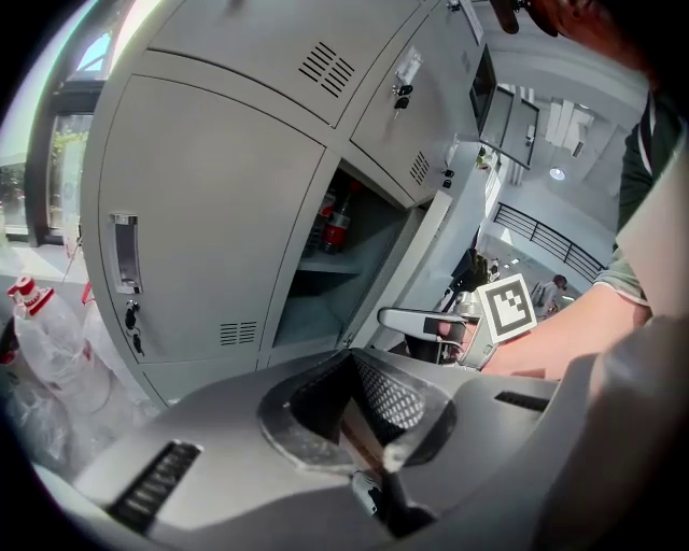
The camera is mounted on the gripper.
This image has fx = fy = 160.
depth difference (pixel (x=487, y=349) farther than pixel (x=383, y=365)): 5.3 centimetres
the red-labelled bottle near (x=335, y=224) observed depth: 45.6 centimetres
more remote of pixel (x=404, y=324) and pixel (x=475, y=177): Pixel (x=475, y=177)
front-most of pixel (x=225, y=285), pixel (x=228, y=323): Pixel (x=225, y=285)
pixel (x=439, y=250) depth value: 67.2 centimetres
